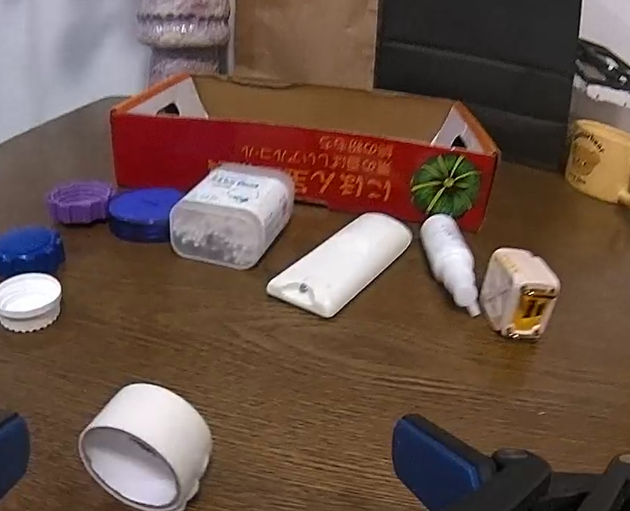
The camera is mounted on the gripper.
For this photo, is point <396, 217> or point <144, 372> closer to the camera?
Point <144, 372>.
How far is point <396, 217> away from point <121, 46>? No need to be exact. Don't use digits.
Sixty-two centimetres.
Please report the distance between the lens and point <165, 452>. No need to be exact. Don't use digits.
Seventeen centimetres.
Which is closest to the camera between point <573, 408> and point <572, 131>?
Point <573, 408>.
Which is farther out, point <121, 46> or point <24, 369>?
Point <121, 46>.
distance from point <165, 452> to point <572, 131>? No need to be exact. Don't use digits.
Sixty-five centimetres.
